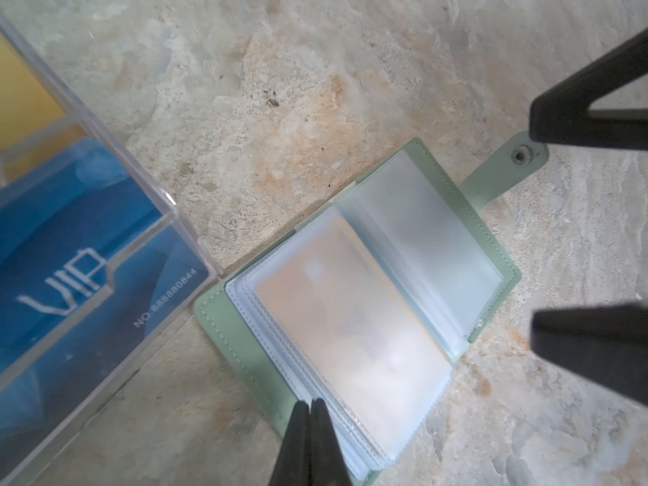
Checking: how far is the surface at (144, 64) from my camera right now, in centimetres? 13.5
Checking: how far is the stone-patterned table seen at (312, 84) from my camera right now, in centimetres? 16.7
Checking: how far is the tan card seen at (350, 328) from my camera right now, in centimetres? 12.1
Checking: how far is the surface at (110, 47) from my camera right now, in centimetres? 13.2
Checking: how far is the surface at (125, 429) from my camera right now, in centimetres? 9.4
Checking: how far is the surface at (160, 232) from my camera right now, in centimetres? 8.9
